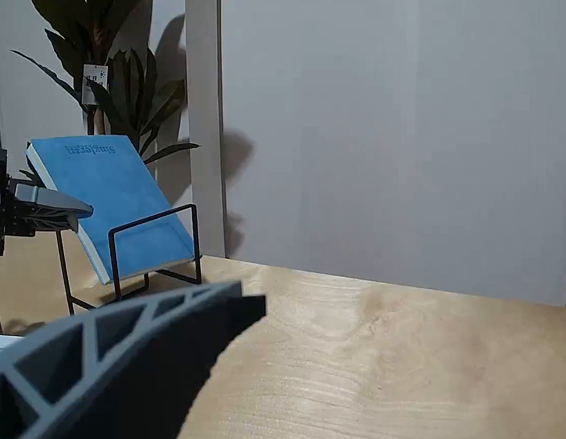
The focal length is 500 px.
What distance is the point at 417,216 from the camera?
152.0cm

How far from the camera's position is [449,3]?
1285 mm

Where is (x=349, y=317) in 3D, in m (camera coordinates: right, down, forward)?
(0.080, 0.127, 0.640)

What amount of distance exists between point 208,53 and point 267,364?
4.825 ft

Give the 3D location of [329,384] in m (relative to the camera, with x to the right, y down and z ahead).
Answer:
(0.043, 0.169, 0.522)

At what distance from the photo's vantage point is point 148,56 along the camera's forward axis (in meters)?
1.678

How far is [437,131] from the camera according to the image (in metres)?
1.409

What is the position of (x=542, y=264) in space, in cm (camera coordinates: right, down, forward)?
(75.4, 15.4, 138.1)

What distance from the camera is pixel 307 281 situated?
2.433 ft

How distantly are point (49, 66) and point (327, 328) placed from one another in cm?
212.7

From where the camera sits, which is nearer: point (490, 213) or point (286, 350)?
point (286, 350)

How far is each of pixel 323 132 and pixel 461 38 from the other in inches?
24.80

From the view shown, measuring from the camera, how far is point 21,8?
2267 millimetres

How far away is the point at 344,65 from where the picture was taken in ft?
5.463

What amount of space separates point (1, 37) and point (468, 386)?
8.608ft

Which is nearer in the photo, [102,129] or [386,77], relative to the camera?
[386,77]

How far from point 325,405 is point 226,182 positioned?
1.588 m

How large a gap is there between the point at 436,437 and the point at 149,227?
429mm

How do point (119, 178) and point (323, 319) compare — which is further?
point (119, 178)

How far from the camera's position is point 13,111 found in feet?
8.029

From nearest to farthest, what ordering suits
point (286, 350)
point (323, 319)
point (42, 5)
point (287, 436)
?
1. point (287, 436)
2. point (286, 350)
3. point (323, 319)
4. point (42, 5)

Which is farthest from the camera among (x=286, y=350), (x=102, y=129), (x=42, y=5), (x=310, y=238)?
(x=310, y=238)

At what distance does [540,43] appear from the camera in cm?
120.1
